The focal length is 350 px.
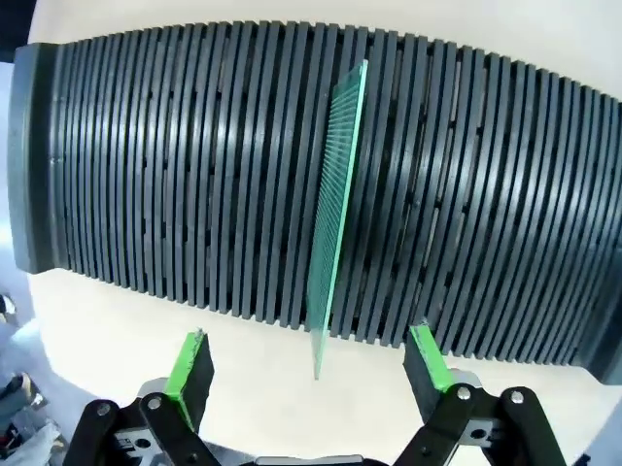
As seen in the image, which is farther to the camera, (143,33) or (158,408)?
(143,33)

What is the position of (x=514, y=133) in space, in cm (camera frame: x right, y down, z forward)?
(10.9, -5.6, 16.1)

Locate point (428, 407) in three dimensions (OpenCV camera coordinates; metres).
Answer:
(0.040, 0.057, 0.105)

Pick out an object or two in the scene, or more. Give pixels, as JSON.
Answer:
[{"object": "PCB", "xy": [335, 222]}]

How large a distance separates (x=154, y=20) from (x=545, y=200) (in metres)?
0.276

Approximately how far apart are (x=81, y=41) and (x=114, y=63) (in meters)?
0.043

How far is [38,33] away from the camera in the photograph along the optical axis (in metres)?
0.209

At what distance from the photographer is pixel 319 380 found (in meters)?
0.232

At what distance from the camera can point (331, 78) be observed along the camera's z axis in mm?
173

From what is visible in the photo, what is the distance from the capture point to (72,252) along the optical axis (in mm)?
231

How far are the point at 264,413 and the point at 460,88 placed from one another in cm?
26.2

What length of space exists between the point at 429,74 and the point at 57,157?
256mm

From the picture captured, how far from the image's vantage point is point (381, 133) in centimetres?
17.4

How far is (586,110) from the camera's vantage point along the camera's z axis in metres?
0.148

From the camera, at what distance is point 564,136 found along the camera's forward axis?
154 mm

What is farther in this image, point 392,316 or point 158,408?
point 392,316

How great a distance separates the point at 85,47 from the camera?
7.30 inches

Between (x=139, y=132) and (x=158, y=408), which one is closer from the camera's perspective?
(x=158, y=408)
